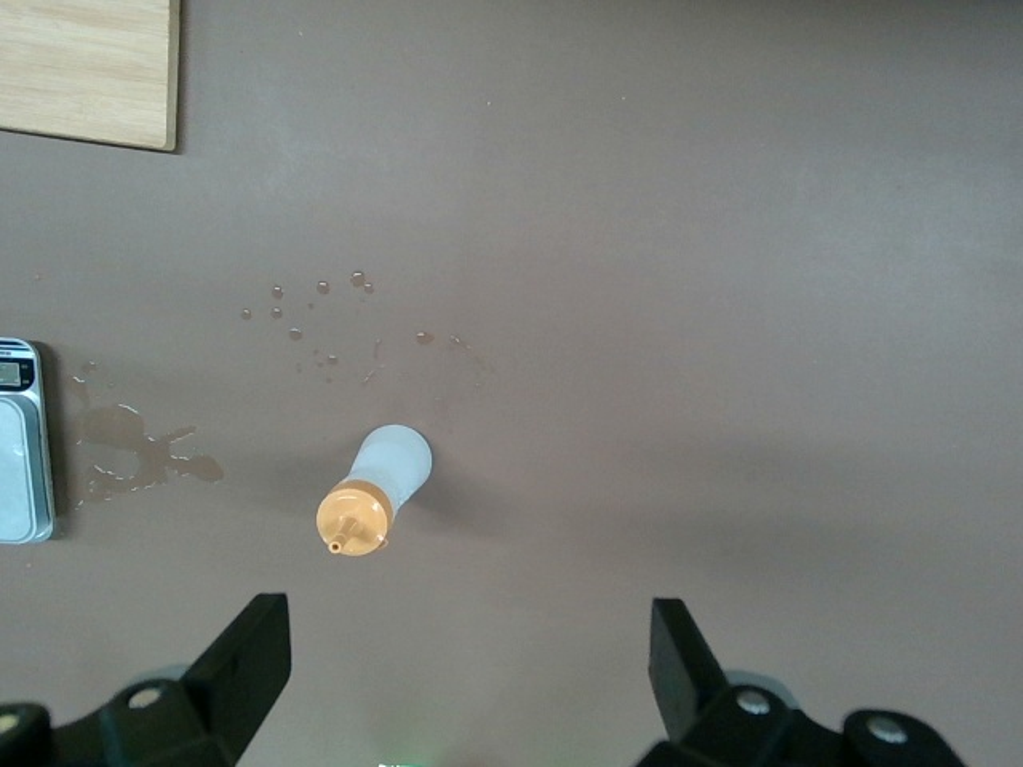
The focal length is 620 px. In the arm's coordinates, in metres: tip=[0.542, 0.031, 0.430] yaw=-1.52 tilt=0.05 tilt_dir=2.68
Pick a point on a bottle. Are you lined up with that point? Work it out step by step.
Bottle: at (392, 464)
Going straight down, the gripper lands at: (510, 375)
Offset right in the picture: about -0.098 m
Offset up in the picture: about -0.061 m
Picture right, in the arm's axes = (cos(yaw), sin(yaw)) = (cos(-1.52), sin(-1.52)) = (0.051, -0.999)
Picture up, in the arm's axes = (-sin(yaw), cos(yaw)) = (0.999, 0.051)
Move = offset right * picture right + offset up * picture up = -0.098 * (0.051, -0.999) + (-0.061) * (0.999, 0.051) = (-0.066, 0.095) m
Goal = tip + move = (0.542, 0.031) + (-0.066, 0.095) = (0.476, 0.126) m
Length of the move = sqrt((-0.066)^2 + 0.095^2) = 0.116 m
Lined up (within 0.02 m)? 0.116 >= 0.02, so no
